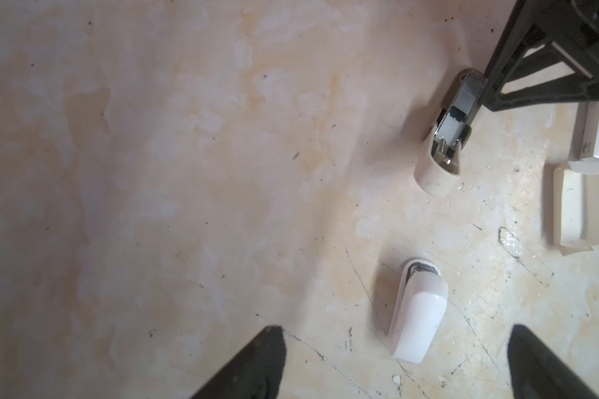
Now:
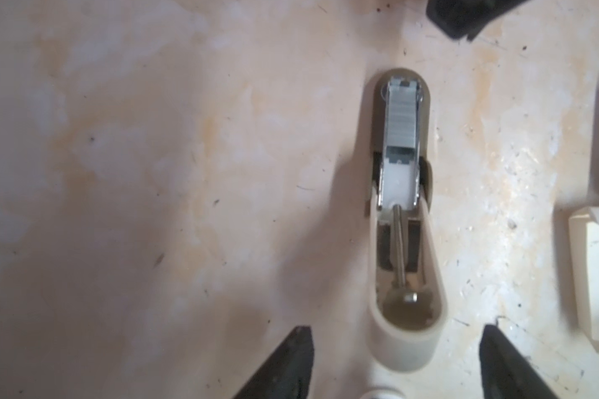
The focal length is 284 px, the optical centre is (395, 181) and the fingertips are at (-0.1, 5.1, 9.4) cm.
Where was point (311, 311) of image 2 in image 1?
[383, 203]
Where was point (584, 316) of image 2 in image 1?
[557, 233]
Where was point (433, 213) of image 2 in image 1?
[465, 152]
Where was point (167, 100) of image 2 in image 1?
[311, 58]
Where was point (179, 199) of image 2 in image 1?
[312, 120]
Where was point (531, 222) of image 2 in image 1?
[529, 169]
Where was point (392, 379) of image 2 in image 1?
[429, 255]
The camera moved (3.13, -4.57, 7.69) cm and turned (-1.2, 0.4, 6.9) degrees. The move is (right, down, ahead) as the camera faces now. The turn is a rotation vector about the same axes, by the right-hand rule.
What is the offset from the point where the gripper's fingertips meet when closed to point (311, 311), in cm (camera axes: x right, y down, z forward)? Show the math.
Same point in image 1: (383, 203)
Lens distortion: small
With the camera's turn undone = (383, 203) rotated by (1.2, -0.4, -6.9) degrees = (383, 198)
Shift in y = 198 - 311 = -113 px
Pixels from centre = 198 - 181 = 17 px
Depth = (focal length * move down - pixels from centre * move ahead) / shift = (284 * (-4.57) - 17 * 7.69) / (-113) = (-1297.88 - 130.73) / (-113) = -1428.61 / (-113) = 12.6 cm
Right of the camera: about -3.7 cm
Down from the camera: about 5.5 cm
From the fingertips = (right, down, depth) - fingertips = (-3.7, 5.5, 12.6) - (-0.1, 5.1, 9.4) = (-3.6, 0.4, 3.2) cm
Would closing now pinch that exact spot? no
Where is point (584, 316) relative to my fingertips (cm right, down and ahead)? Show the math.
Same point in image 1: (557, 233)
Lens distortion: small
With the camera's turn undone = (557, 233) rotated by (1.2, -0.4, -6.9) degrees = (559, 207)
Shift in y = 207 - 316 = -109 px
Pixels from centre = 207 - 181 = 26 px
Depth = (focal length * move down - pixels from centre * move ahead) / shift = (284 * (-4.57) - 26 * 7.69) / (-109) = (-1297.88 - 199.94) / (-109) = -1497.82 / (-109) = 13.7 cm
Right of the camera: about 9.1 cm
Down from the camera: about 6.2 cm
From the fingertips = (right, down, depth) - fingertips = (9.1, 6.2, 13.7) - (-0.1, 5.1, 9.4) = (9.2, 1.1, 4.3) cm
Would closing now pinch that exact spot? no
